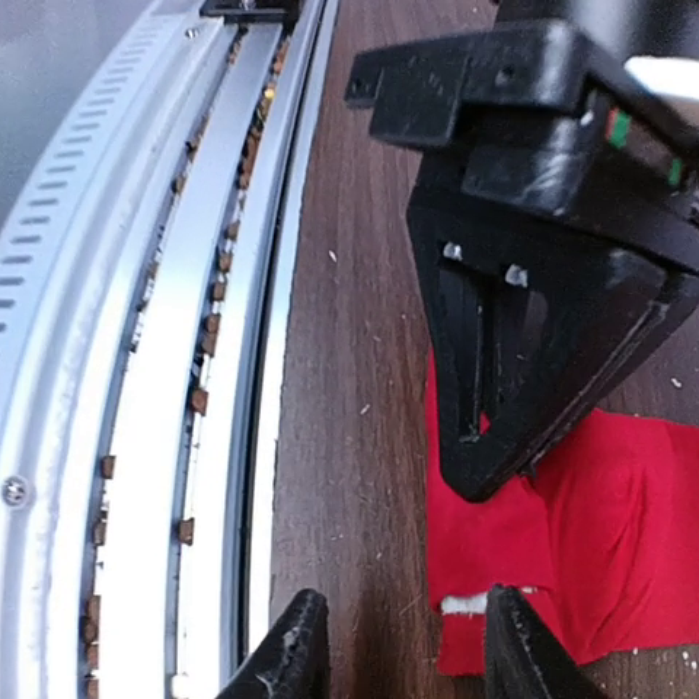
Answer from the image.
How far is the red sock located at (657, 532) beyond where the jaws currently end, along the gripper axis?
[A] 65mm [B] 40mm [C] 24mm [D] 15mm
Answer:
[B] 40mm
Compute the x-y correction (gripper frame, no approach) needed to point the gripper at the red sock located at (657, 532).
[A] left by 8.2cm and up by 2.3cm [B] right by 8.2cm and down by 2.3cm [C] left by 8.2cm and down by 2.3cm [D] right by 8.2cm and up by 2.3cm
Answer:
[B] right by 8.2cm and down by 2.3cm
